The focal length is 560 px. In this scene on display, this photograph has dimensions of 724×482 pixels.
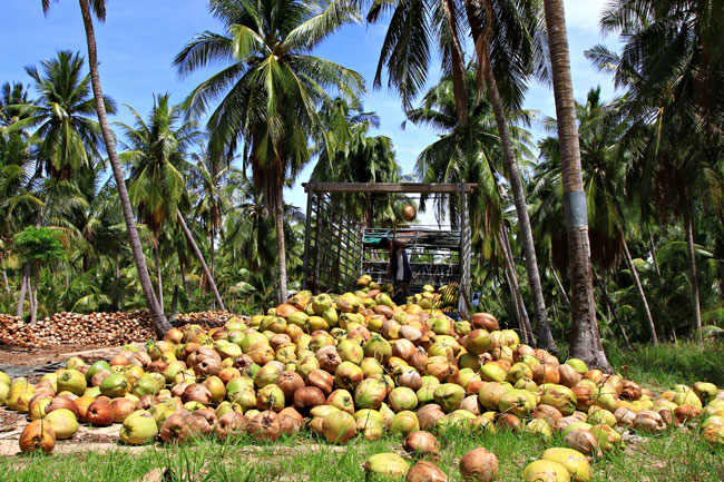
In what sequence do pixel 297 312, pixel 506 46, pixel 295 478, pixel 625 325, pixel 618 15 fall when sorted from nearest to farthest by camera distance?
1. pixel 295 478
2. pixel 297 312
3. pixel 506 46
4. pixel 618 15
5. pixel 625 325

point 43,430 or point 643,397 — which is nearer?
point 43,430

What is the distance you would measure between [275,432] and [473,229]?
19.8m

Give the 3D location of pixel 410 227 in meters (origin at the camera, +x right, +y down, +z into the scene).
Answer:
(1.10, -0.30, 12.77)

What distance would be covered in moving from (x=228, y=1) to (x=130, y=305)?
26.6 meters

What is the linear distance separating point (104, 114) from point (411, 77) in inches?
285

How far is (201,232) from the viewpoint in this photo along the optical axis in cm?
3869

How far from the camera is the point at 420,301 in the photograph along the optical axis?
6879 millimetres

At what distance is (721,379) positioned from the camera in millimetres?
7625

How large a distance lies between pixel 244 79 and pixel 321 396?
15.2 meters

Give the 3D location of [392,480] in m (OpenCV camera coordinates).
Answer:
(0.15, 1.17, 2.74)

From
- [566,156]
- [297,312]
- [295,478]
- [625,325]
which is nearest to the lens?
[295,478]

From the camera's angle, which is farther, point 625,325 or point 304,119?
point 625,325

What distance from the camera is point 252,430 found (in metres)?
3.70

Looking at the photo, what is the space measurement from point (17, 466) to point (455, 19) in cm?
1109

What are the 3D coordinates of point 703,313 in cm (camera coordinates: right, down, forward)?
(1500, 318, 2470)

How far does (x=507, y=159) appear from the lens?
10.8m

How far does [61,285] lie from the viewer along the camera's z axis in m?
41.0

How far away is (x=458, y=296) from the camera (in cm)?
788

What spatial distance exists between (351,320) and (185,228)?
20453mm

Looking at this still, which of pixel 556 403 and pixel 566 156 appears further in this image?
pixel 566 156

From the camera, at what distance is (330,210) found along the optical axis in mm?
10617

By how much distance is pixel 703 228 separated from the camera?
82.7 ft
